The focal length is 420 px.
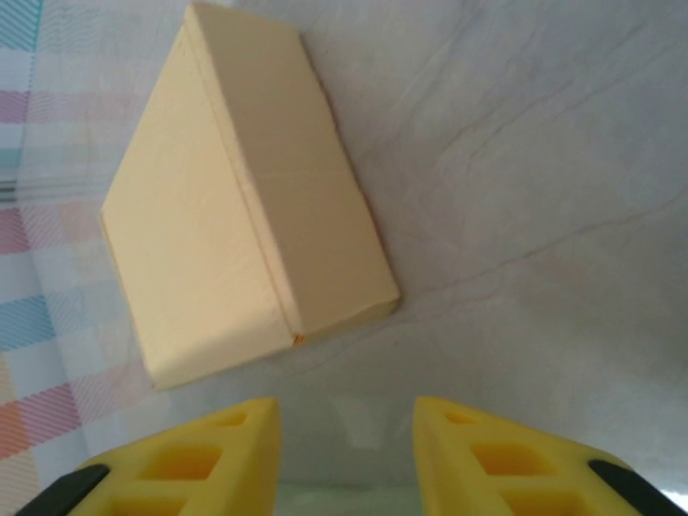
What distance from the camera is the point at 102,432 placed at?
0.599 meters

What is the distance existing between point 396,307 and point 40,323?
872 mm

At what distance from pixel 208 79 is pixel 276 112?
21 mm

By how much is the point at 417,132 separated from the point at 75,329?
0.620 m

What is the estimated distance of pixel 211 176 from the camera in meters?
0.128

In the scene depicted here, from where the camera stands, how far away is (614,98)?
0.086 meters

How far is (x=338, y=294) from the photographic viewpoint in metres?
0.118

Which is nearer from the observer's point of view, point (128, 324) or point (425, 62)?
point (425, 62)

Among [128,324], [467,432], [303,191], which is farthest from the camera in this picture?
[128,324]

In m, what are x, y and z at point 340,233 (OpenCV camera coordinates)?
(0.000, -0.008, 0.127)

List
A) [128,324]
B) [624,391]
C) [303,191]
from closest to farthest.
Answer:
[624,391]
[303,191]
[128,324]

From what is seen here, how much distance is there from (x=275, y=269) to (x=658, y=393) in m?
0.093

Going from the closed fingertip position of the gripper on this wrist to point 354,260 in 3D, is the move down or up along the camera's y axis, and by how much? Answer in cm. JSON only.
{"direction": "up", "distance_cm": 3.5}

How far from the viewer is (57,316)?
0.670m

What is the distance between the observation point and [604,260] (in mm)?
94

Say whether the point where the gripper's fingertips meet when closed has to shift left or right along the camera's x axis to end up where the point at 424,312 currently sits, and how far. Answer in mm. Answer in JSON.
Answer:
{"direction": "right", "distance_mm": 25}

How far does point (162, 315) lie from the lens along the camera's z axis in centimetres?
18.5

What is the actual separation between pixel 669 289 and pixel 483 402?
5.9 centimetres

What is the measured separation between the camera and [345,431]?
17.7 cm

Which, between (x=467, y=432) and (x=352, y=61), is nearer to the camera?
(x=467, y=432)

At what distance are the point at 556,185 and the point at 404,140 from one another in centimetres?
4.6

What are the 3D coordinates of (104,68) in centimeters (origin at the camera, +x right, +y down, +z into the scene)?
(-16.5, -13.5, 29.5)

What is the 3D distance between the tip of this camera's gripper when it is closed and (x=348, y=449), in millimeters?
97

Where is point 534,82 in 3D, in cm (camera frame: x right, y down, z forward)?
(4.5, -4.1, 9.7)

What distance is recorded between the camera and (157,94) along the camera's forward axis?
0.473 feet

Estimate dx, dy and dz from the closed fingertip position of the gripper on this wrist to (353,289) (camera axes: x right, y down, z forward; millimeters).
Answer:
(3, -26, 30)

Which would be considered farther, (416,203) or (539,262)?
(416,203)
